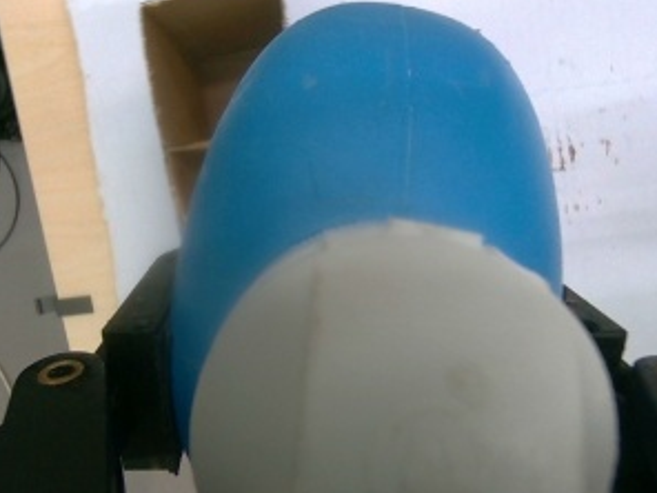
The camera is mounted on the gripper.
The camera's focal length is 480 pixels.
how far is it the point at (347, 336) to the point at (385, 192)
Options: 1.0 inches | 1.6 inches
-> 1.0 inches
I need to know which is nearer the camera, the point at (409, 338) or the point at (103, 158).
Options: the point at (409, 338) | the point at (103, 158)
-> the point at (409, 338)
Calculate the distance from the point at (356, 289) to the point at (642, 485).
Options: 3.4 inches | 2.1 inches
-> 2.1 inches
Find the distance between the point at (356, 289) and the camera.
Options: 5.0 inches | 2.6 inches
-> 2.6 inches
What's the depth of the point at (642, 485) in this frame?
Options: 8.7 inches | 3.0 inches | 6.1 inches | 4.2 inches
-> 3.0 inches
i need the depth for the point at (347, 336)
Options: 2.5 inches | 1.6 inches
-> 2.5 inches
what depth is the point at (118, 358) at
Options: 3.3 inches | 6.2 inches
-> 3.3 inches
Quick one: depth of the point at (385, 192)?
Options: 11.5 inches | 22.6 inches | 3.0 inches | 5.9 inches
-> 3.0 inches
